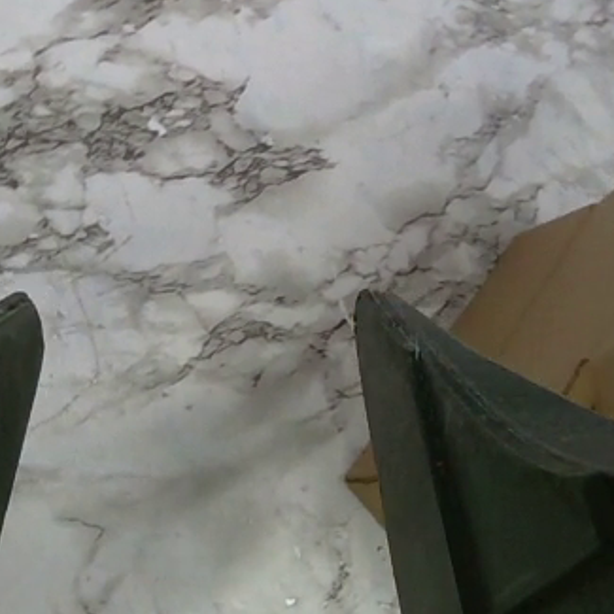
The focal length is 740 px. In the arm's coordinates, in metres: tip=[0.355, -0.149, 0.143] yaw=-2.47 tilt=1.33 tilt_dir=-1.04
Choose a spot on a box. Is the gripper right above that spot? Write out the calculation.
Box: pixel (611, 305)
Spot straight below the gripper: (29, 405)
Offset right in the image ≈ 0.141 m
Offset up in the image ≈ 0.020 m
Image right, in the arm's axes = (cos(yaw), sin(yaw)) = (cos(-2.47), sin(-2.47)) = (-0.783, -0.622)
Image up, in the arm's axes = (-sin(yaw), cos(yaw)) = (0.622, -0.783)
Move = offset right · image right + offset up · image up = 0.141 · (-0.783, -0.622) + 0.020 · (0.622, -0.783) = (-0.098, -0.103) m
Target = tip + move = (0.355, -0.149) + (-0.098, -0.103) = (0.257, -0.252) m
Length of the move = √((-0.098)² + (-0.103)²) = 0.142 m
Lined up (within 0.02 m)? 0.142 ≥ 0.02, so no
